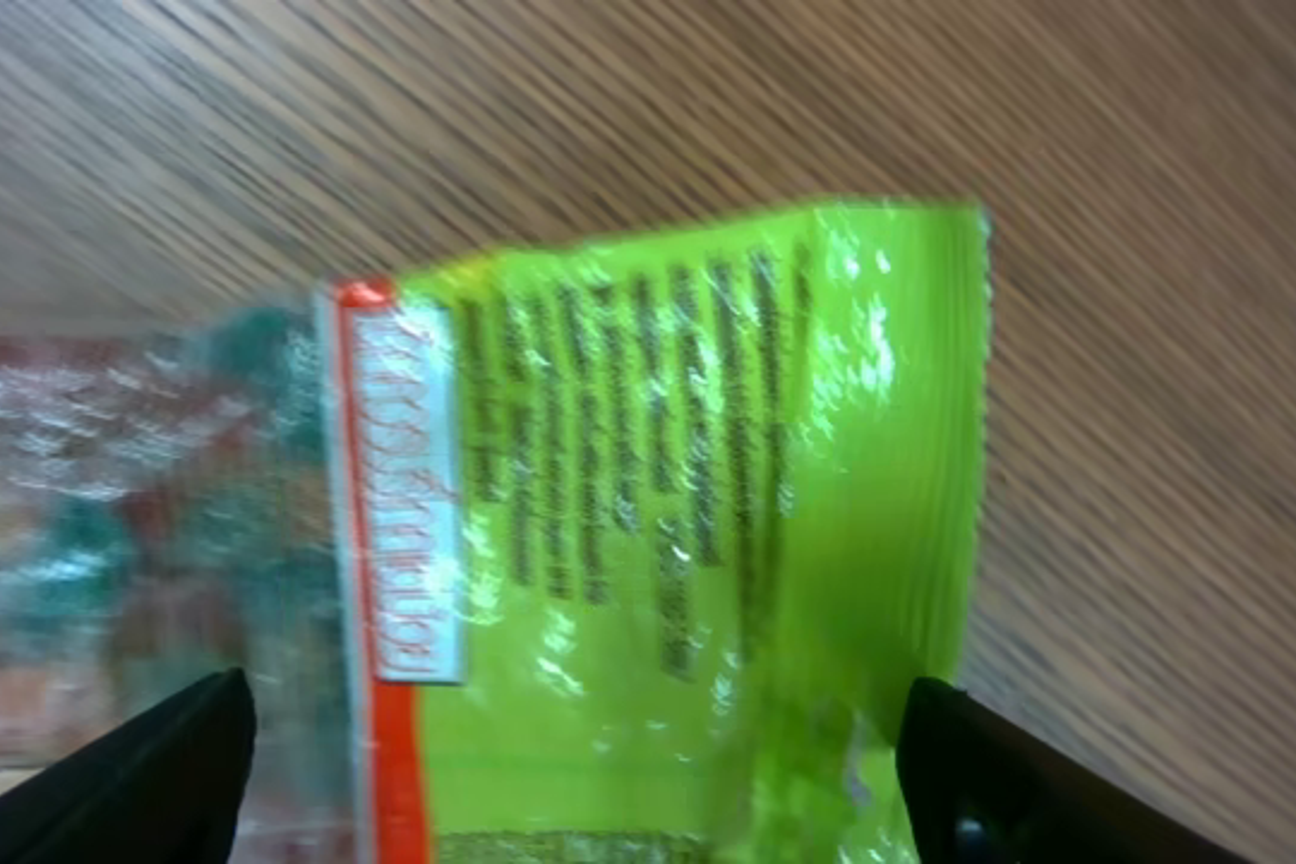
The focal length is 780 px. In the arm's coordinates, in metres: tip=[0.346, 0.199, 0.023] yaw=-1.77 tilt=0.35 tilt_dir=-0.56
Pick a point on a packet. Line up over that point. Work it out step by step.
Packet: pixel (73, 519)
Spot straight below the gripper: (549, 617)
Error right in the image ~ -0.074 m
Error up in the image ~ 0.018 m
Image right, in the arm's axes = (cos(yaw), sin(yaw)) = (cos(-1.77), sin(-1.77)) = (-0.198, -0.980)
Image up, in the arm's axes = (-sin(yaw), cos(yaw)) = (0.980, -0.198)
Move = error right * image right + error up * image up = -0.074 * (-0.198, -0.980) + 0.018 * (0.980, -0.198) = (0.032, 0.069) m
Target = tip + move = (0.346, 0.199) + (0.032, 0.069) = (0.378, 0.268) m
Distance to move = sqrt(0.032**2 + 0.069**2) = 0.076 m
Lined up before moving (within 0.02 m)? 0.076 >= 0.02, so no
